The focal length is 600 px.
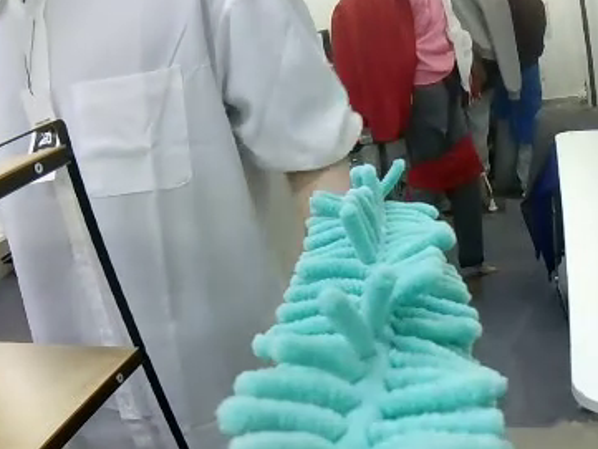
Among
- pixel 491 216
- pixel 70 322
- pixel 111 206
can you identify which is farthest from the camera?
pixel 491 216

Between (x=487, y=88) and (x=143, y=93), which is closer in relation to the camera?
(x=143, y=93)

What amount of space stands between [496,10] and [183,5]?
2.541 meters

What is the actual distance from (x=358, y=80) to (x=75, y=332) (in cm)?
166.4

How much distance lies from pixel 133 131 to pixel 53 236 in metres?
0.180

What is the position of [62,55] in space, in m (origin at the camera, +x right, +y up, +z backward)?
(-0.269, 0.196, -0.627)

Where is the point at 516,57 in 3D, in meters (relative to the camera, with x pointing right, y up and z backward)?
(1.086, 0.878, -2.840)

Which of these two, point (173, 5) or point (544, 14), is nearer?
point (173, 5)

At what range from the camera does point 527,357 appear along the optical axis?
188.9 centimetres

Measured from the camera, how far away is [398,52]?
82.84 inches

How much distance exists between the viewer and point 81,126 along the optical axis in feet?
2.085

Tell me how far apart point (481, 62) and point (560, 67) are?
2064 millimetres

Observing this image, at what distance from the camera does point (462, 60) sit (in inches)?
86.89

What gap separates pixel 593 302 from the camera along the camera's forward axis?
0.677 meters

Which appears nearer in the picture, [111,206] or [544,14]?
[111,206]

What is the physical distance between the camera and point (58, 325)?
2.472 ft

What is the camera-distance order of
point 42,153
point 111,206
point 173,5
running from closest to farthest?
point 42,153 < point 173,5 < point 111,206

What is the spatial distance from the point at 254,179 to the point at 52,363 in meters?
0.311

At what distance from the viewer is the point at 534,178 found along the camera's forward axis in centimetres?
217.2

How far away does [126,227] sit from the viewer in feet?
2.125

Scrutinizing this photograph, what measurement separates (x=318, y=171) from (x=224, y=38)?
175mm

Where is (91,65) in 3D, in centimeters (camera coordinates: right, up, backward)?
(-22.8, 17.8, -61.9)

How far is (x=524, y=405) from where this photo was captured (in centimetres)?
166.4
